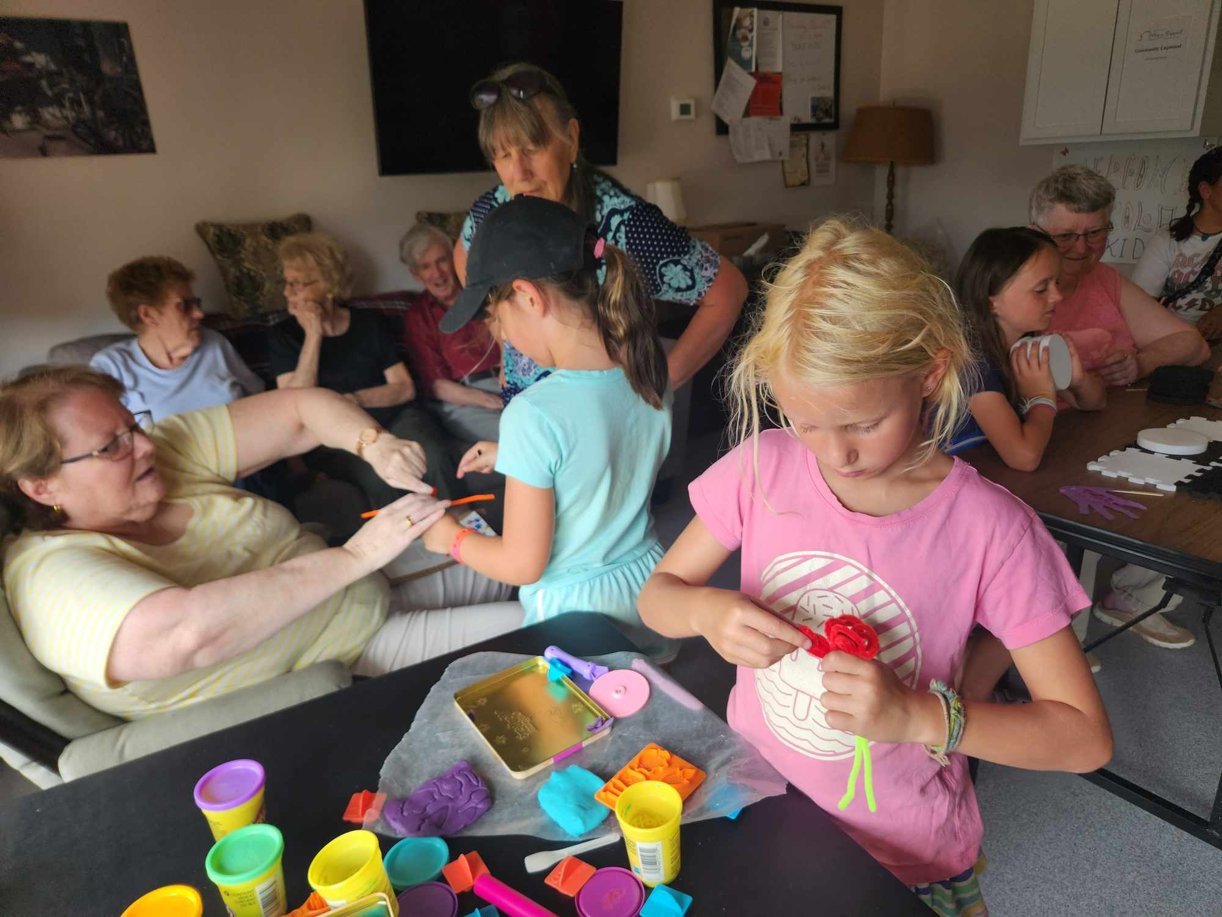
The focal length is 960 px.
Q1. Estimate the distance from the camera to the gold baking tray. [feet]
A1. From where the picture was taken, the gold baking tray is about 3.7 feet away.

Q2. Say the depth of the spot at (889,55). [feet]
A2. Looking through the camera, the spot at (889,55) is about 15.4 feet away.

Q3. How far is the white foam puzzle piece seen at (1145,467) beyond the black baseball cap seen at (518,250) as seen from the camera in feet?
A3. Relative to the black baseball cap seen at (518,250), the white foam puzzle piece seen at (1145,467) is further back by 0.8 feet.

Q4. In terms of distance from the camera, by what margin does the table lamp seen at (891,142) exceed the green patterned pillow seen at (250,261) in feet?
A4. Relative to the green patterned pillow seen at (250,261), the table lamp seen at (891,142) is further back by 4.7 feet.

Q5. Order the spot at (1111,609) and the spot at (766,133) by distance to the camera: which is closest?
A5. Of the spot at (1111,609) and the spot at (766,133), nearest the camera position is the spot at (1111,609).

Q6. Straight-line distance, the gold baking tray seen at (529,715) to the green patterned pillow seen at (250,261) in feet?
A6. The actual distance between the gold baking tray seen at (529,715) and the green patterned pillow seen at (250,261) is close to 7.5 feet.

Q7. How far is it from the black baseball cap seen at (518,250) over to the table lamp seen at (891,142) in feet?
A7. The distance separating the black baseball cap seen at (518,250) and the table lamp seen at (891,142) is roughly 11.6 feet.

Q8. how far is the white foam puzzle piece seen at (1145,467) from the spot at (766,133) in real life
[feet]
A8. The distance separating the spot at (766,133) and the white foam puzzle piece seen at (1145,467) is roughly 10.3 feet.

